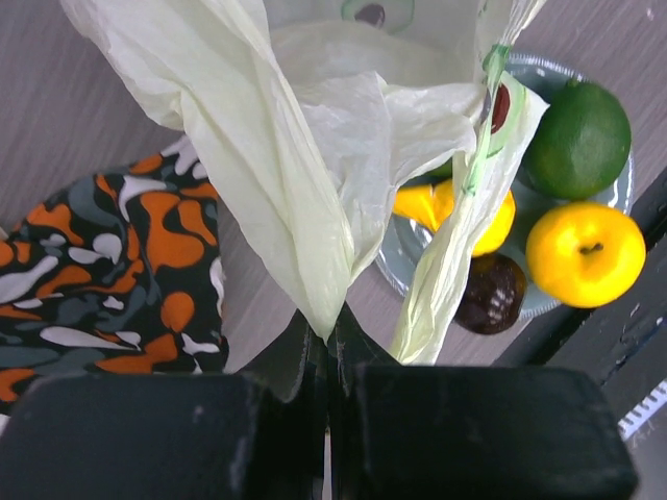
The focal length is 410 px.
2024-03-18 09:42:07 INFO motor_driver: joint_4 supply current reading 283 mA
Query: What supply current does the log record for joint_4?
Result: 283 mA
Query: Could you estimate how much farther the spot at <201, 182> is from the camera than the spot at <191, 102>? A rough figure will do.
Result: 16cm
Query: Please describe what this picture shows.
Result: A dark gripper holds a pale, thin plastic bag above a surface on which there are a patterned cloth in orange, black, grey and white and a plate of green, yellow and dark fruit-like items.
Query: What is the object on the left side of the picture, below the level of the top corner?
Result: A patterned cloth
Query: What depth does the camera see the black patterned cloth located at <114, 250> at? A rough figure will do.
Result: 34cm
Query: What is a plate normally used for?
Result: Holding or serving food
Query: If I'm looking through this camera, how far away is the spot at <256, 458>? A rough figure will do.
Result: 3cm
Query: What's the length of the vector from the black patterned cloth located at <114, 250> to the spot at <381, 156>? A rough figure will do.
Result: 29cm
